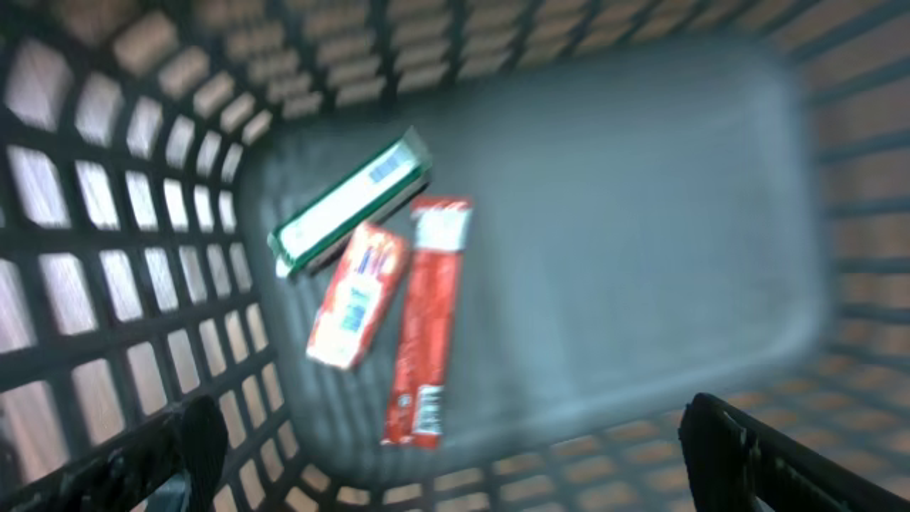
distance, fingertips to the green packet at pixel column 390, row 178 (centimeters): 18.0
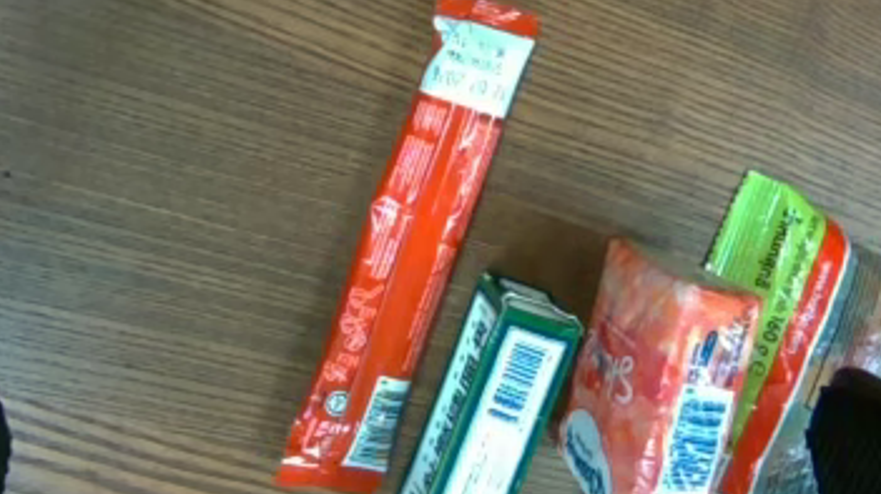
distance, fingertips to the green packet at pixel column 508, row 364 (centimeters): 13.4
